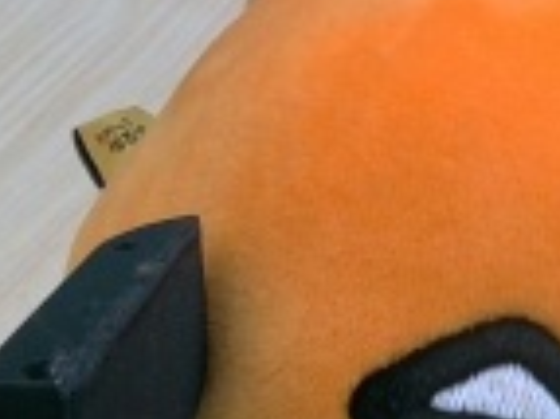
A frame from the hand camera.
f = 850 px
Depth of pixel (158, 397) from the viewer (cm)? Depth: 7.9 cm.
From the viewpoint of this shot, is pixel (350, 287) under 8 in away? yes
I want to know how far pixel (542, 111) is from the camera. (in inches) 3.4 in.
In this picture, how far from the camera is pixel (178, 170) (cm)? It's about 10.3 cm away.
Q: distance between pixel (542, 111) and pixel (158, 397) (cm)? About 4.8 cm, straight-line.
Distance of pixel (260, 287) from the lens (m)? Maybe 0.090 m.
